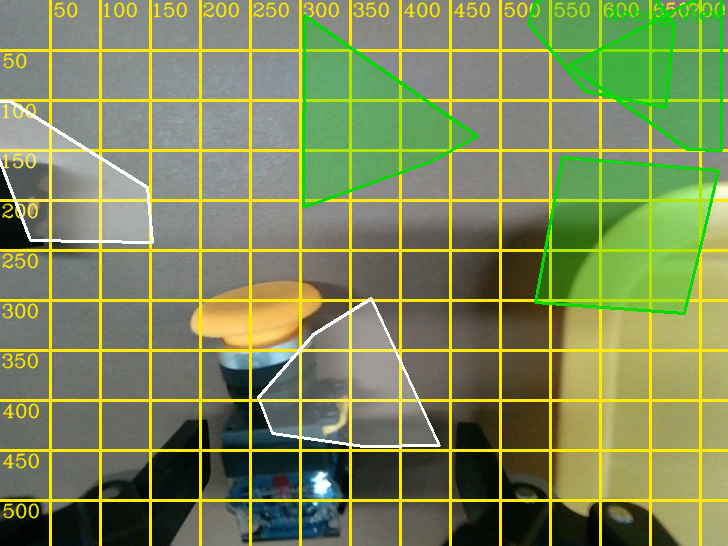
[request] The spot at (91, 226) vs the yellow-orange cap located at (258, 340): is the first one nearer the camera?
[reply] no
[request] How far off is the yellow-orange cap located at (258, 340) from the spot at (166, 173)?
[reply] Just about 6.8 centimetres.
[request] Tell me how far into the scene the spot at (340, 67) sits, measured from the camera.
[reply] Approximately 13.8 centimetres.
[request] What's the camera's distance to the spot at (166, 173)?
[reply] 14.7 centimetres.
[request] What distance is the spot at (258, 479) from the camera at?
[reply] Depth: 13.3 centimetres.
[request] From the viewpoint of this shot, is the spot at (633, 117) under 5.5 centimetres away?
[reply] no
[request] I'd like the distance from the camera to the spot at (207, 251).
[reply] I'd estimate 15.1 centimetres.
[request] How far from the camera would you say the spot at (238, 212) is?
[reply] Maybe 14.8 centimetres.
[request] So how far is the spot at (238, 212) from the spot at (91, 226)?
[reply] 5.3 centimetres
